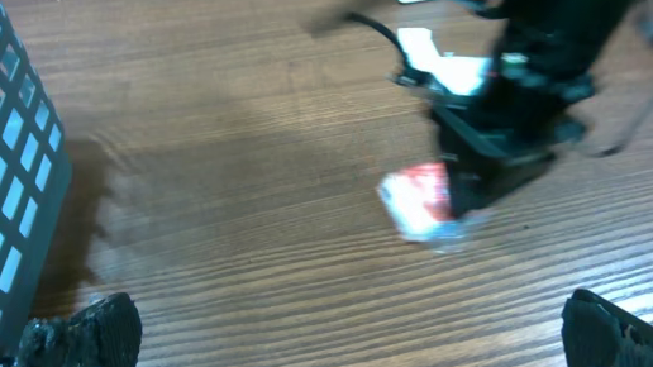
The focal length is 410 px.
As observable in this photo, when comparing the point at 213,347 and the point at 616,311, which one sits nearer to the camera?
the point at 616,311

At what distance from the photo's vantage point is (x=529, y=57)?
21.0cm

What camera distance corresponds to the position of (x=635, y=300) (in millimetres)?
297

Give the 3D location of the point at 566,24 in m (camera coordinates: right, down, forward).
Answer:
(0.119, -0.079, 0.192)

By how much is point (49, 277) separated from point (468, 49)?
0.459 metres

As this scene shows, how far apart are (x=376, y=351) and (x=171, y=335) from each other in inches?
5.43

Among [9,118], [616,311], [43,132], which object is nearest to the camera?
[616,311]

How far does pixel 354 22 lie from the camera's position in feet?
1.628

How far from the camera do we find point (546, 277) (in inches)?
12.12

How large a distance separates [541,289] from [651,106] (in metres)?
0.280

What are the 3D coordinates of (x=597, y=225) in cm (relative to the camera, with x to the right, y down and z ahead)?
(23.2, 3.6, 33.5)

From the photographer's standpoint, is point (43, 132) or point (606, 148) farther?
point (606, 148)

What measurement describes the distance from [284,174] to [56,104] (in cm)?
23.8

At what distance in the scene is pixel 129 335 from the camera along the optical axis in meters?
0.093

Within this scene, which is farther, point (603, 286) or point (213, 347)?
point (603, 286)

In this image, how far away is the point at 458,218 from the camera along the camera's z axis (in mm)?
306

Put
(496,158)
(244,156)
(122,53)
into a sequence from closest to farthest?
(496,158) → (244,156) → (122,53)

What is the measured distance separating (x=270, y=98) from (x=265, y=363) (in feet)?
0.818

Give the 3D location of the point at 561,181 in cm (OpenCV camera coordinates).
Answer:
(21.5, -0.2, 36.1)

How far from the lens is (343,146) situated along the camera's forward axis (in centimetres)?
38.1

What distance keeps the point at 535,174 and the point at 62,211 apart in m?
0.358

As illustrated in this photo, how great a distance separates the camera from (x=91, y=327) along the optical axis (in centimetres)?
8.0

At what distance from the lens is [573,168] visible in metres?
0.370
